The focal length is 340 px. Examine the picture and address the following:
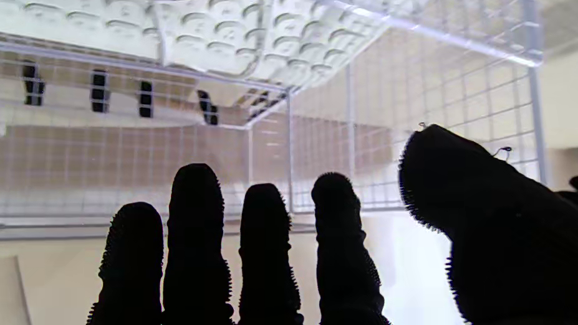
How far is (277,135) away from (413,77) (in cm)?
21.9

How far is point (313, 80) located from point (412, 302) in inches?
20.36

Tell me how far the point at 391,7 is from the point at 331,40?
0.041 m

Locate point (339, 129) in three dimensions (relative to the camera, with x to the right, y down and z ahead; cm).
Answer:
(8.7, -5.6, 58.4)

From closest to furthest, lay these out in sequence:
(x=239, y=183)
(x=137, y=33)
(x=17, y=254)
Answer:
(x=137, y=33), (x=17, y=254), (x=239, y=183)

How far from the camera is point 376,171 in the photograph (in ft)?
1.989

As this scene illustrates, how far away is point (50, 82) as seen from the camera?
0.407 m

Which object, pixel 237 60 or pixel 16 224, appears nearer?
pixel 237 60

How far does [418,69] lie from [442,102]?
139 mm

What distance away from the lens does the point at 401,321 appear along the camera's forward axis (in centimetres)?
59.6

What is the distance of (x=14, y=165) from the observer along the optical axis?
420 millimetres

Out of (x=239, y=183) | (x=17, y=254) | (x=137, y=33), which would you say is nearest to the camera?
(x=137, y=33)

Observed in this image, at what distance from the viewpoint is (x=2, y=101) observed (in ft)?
1.343

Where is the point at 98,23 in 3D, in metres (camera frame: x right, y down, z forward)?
(-0.107, -0.077, 0.194)

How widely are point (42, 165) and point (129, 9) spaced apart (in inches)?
13.62

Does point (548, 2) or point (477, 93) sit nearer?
point (548, 2)

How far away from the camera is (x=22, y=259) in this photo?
38.8 centimetres

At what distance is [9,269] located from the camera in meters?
0.381

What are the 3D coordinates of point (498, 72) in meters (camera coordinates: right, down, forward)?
(0.245, -0.105, 0.397)

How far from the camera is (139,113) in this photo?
18.48 inches

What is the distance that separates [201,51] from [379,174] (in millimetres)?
451

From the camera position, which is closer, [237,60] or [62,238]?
[237,60]

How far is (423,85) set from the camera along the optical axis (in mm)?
446
